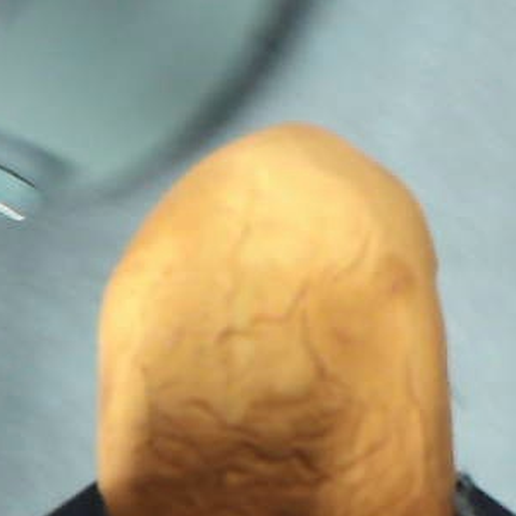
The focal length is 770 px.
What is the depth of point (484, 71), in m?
0.31
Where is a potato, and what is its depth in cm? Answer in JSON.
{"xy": [274, 429], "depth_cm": 9.3}
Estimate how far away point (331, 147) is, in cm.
10.7
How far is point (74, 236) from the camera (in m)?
0.36
